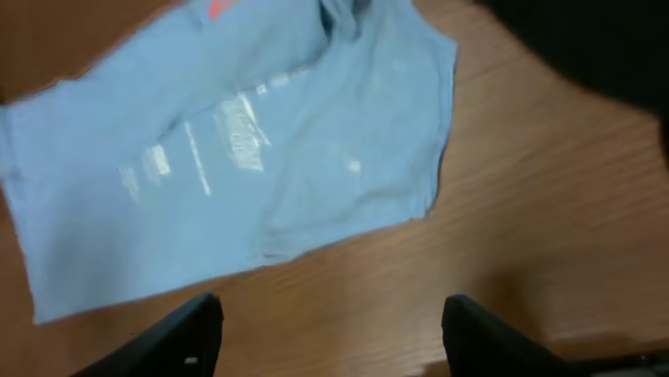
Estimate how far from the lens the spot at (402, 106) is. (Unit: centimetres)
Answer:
About 35.2 cm.
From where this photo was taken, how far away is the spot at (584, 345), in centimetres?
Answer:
I'd say 31.3 cm.
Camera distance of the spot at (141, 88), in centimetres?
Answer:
46.2 cm from the camera.
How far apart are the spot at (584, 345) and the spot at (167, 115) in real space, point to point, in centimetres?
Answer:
Close to 53.3 cm.
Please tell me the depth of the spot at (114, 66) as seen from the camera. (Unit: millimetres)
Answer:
Roughly 475 mm.
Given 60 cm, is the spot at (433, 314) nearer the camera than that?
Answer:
Yes.
